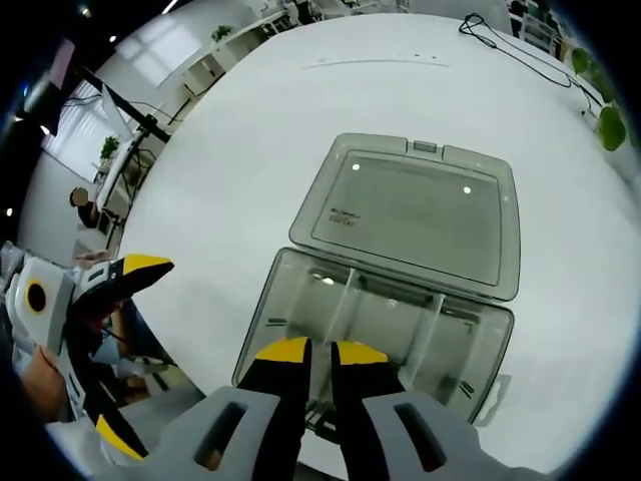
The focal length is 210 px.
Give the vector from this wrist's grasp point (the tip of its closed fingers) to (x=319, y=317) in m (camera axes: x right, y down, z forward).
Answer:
(-0.005, -0.004, 0.038)

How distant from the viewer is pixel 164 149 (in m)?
0.47

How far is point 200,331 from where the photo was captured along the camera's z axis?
20.4 cm

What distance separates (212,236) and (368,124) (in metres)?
0.23

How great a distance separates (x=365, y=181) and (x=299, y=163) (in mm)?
97

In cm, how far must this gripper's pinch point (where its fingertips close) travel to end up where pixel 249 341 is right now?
5.4

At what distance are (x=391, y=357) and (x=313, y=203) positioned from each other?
13.1 centimetres

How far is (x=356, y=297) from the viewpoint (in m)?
0.16

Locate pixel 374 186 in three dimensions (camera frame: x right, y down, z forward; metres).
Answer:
(0.041, -0.046, 0.158)

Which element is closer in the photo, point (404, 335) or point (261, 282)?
point (404, 335)

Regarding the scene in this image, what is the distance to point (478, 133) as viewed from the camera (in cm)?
16.2

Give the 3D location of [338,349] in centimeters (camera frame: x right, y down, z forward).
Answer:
(0.8, 5.1, 9.5)

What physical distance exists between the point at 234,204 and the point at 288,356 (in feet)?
0.67

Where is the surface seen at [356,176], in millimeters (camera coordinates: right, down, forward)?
(28, -56, 166)

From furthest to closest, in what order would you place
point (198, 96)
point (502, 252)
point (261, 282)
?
point (198, 96) → point (261, 282) → point (502, 252)

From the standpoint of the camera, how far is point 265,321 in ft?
0.47

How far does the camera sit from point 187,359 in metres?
0.20

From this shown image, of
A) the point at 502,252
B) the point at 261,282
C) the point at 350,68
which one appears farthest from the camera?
the point at 350,68

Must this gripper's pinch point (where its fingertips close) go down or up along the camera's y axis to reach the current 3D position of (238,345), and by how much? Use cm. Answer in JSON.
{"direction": "down", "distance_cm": 3.7}

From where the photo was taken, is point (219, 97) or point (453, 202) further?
point (219, 97)

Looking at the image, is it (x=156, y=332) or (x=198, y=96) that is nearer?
(x=156, y=332)

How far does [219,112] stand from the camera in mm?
386

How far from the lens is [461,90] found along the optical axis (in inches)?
7.33

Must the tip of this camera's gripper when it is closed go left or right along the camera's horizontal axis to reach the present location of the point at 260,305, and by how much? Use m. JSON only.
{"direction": "left", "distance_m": 0.045}

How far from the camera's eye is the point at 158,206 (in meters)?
0.34

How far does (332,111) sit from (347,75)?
11.1cm

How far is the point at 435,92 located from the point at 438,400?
340mm
